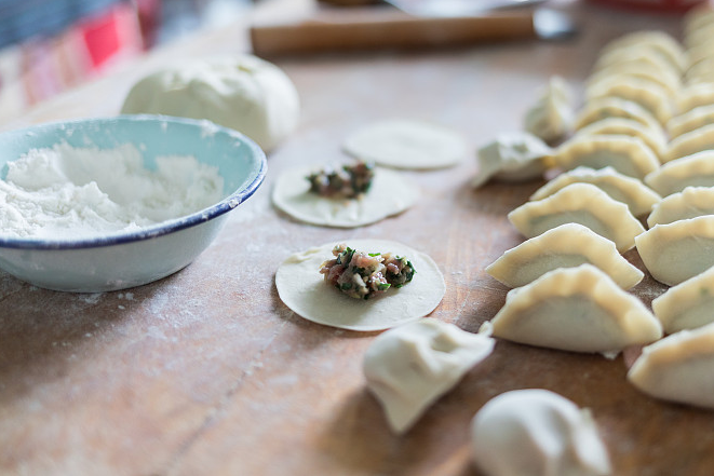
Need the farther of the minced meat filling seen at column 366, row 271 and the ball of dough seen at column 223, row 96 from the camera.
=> The ball of dough
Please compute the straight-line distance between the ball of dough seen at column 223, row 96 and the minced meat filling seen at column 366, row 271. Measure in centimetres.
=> 21.5 cm
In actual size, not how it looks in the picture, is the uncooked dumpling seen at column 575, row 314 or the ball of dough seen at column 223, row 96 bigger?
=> The ball of dough
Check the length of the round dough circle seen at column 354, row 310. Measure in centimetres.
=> 8.8 cm
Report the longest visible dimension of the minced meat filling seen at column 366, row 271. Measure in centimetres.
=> 5.0 cm
